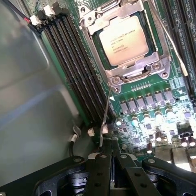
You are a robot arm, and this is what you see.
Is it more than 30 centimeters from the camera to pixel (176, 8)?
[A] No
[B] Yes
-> [A] No
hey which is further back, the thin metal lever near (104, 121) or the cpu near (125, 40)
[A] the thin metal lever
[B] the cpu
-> [A] the thin metal lever
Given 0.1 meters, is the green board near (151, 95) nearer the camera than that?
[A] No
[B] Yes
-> [A] No
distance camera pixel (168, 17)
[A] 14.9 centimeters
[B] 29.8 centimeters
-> [A] 14.9 centimeters
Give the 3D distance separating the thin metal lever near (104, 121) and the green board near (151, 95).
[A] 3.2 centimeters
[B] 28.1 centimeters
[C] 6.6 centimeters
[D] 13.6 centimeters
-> [C] 6.6 centimeters
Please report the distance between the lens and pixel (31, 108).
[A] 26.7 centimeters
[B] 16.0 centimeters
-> [B] 16.0 centimeters
